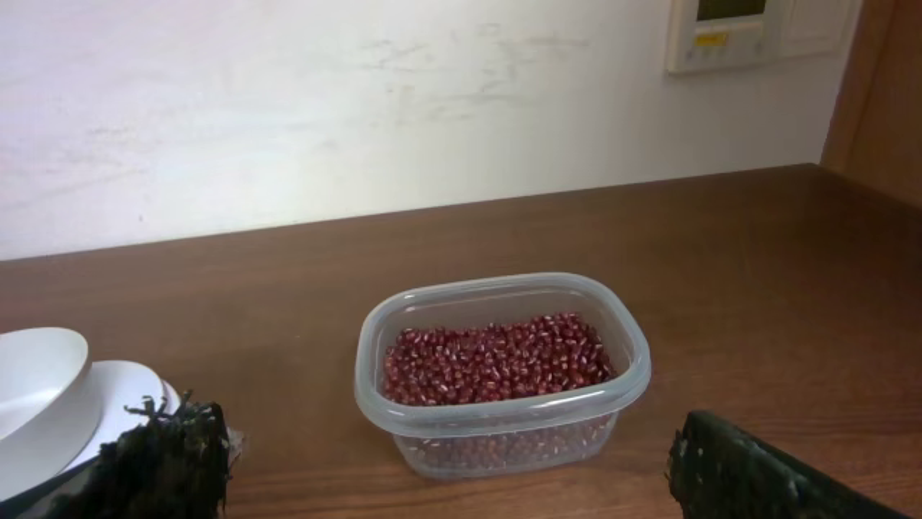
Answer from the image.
From the viewpoint of this photo, the white bowl at (36, 351) is 29.7 centimeters away.
The white bowl at (36, 351) lies to the gripper's left.
